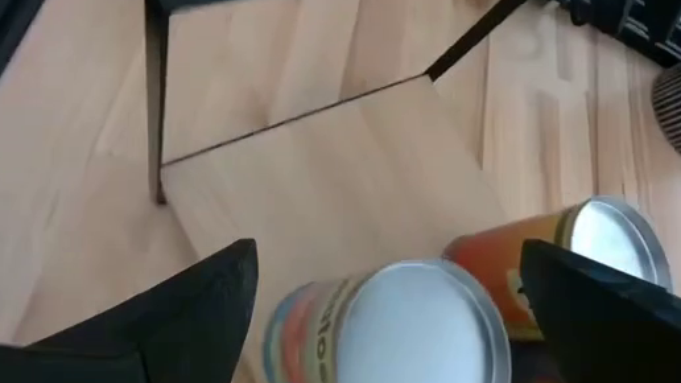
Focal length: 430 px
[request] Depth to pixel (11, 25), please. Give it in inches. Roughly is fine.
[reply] About 10 in from the camera.
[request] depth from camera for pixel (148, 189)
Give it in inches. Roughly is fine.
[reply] 10 in, roughly.
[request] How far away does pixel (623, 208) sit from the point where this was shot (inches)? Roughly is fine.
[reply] Pixel (623, 208) sits about 8 in away.
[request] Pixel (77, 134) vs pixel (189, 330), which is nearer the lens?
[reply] The closer one is pixel (189, 330).
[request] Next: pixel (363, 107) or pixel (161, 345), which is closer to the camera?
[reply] That's pixel (161, 345).
